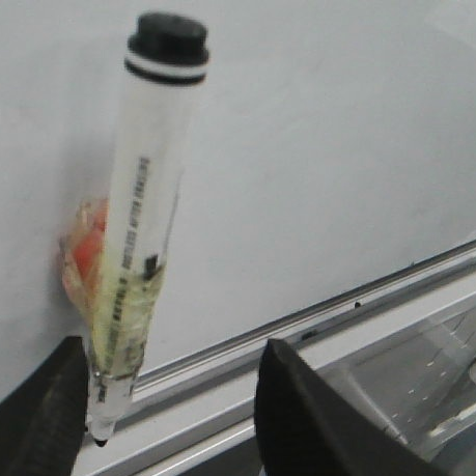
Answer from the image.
the move, not forward, that aims the claw at the black cap at [169, 38]? Round it.
0 cm to the left / 7 cm up

How far is the black cap at [169, 38] from where the picture was taken? Round it.
approximately 9 cm

